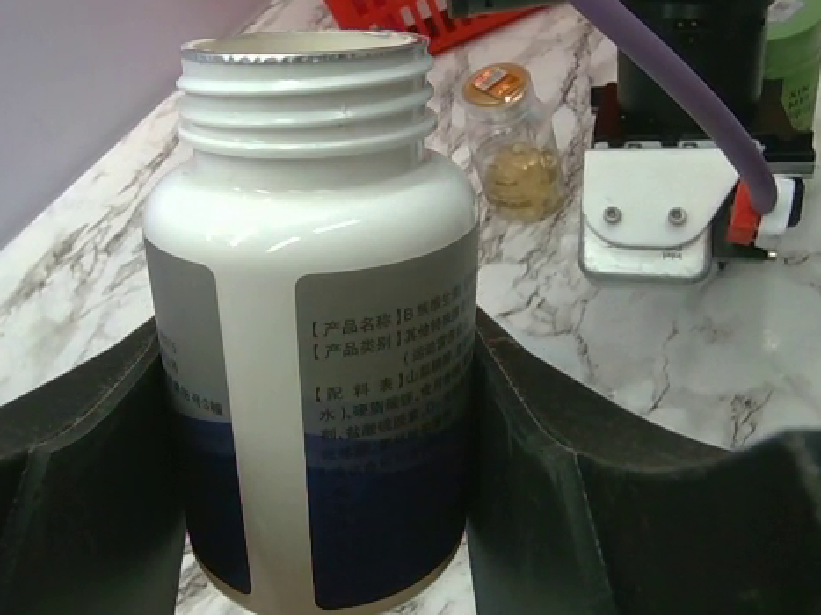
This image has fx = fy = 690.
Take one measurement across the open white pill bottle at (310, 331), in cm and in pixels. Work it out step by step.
True size ≈ 4.6 cm
Endpoints: (157, 331), (473, 331)
Apparent size = 473 - 157 = 316 px
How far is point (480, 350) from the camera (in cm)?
11.0
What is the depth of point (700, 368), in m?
0.339
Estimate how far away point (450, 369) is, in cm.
9.8
